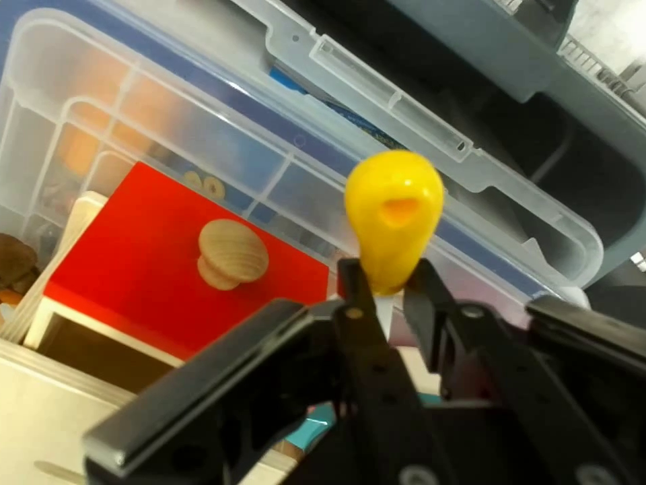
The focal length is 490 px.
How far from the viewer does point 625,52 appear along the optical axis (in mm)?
1221

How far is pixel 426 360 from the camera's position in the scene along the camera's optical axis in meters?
0.14

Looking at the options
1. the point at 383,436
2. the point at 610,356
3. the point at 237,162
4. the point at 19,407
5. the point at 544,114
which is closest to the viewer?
the point at 383,436

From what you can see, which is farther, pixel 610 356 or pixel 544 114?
pixel 544 114

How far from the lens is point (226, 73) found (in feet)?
0.74

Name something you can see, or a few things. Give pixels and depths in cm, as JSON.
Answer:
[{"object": "wooden box", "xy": [13, 411], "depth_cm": 19.7}, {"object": "knife", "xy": [390, 236], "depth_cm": 14.8}, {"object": "knob", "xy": [239, 248], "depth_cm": 20.3}]

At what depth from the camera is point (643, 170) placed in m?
0.31

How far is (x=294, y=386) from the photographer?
0.12m

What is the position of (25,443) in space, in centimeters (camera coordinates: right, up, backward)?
(-13.0, -8.8, -21.0)

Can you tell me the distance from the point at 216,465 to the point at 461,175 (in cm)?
26.2

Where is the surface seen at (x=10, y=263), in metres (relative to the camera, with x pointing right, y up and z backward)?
(-0.176, -0.012, -0.271)

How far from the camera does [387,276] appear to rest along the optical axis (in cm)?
16.1

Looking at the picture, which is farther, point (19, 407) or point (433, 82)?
point (433, 82)

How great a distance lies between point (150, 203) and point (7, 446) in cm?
12.5

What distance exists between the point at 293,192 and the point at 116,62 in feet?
0.34

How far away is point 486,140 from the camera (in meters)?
0.45

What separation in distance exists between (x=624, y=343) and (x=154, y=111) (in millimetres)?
209

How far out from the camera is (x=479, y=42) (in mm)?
272
